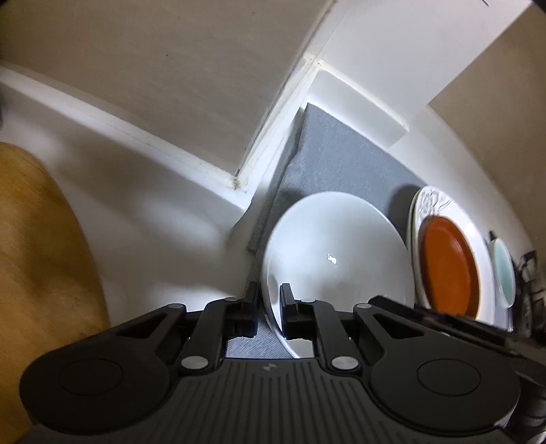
Question: Range to the white bowl at (336, 263) in centimetres? It may not be in the frame, in which case answer "missing".
Answer: about 17.6 cm

